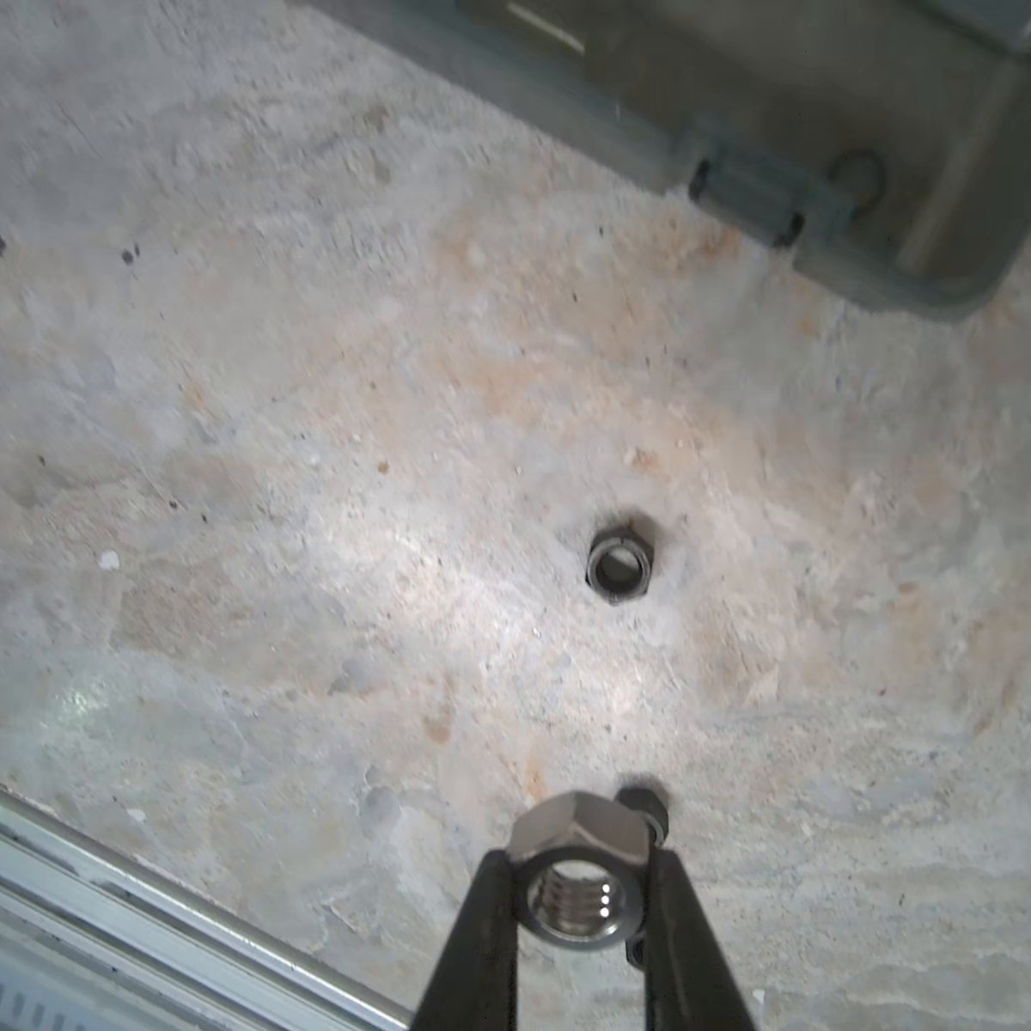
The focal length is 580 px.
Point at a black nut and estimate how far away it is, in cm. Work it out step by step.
Pixel: (620, 552)
Opposite edges: (614, 603), (624, 527)
Span in pixels = √((624 - 614)² + (603 - 527)²) = 77 px
True span ≈ 2.3 cm
Depth = focal length × true span / span in pixels = 580 × 2.3 / 77 = 17.3 cm
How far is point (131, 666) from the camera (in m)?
0.233
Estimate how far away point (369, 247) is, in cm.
17.8
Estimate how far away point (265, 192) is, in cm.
17.7
